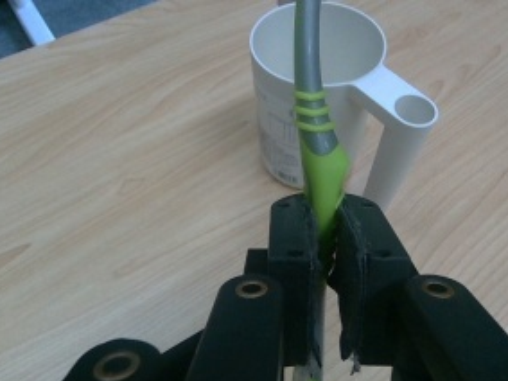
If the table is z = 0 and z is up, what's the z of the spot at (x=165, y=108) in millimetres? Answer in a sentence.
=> Its height is 0 mm.
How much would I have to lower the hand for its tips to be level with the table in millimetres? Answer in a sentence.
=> I'd estimate 131 mm.
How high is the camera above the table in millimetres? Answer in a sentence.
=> It's 230 mm up.
